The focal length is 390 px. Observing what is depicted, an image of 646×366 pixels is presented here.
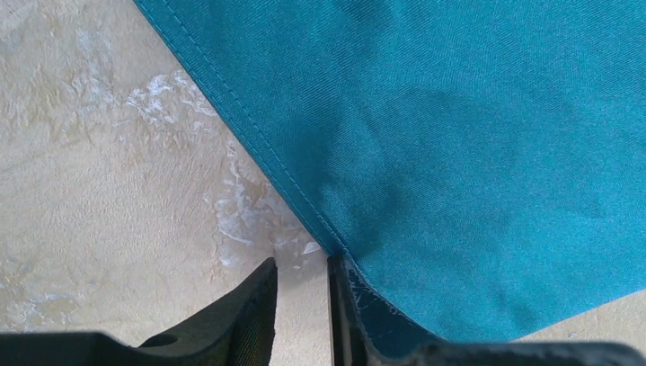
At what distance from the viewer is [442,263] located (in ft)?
0.499

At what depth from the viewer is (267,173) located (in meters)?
0.132

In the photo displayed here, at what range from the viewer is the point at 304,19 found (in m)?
0.111

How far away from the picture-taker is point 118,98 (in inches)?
4.70

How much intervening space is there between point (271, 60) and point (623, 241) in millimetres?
150

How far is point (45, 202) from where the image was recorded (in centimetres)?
13.6

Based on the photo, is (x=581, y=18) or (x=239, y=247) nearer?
(x=581, y=18)

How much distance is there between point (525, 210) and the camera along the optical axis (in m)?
0.142

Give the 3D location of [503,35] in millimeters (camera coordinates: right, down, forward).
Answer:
(53, -43, 113)

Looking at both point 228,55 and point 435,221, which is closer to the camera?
point 228,55

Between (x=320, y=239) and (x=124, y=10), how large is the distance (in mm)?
94

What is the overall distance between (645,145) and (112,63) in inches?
6.89

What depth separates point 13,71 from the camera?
0.115 m

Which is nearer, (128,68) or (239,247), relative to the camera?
(128,68)

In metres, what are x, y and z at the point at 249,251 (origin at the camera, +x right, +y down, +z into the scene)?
(-0.028, 0.026, 0.148)

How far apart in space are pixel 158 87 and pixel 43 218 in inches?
2.71

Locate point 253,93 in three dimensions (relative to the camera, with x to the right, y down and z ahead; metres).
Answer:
(-0.021, -0.027, 0.120)

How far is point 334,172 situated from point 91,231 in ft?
0.303

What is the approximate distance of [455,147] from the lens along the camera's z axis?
13.0cm

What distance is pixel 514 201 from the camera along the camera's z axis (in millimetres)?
140

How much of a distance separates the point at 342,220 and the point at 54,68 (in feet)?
0.335
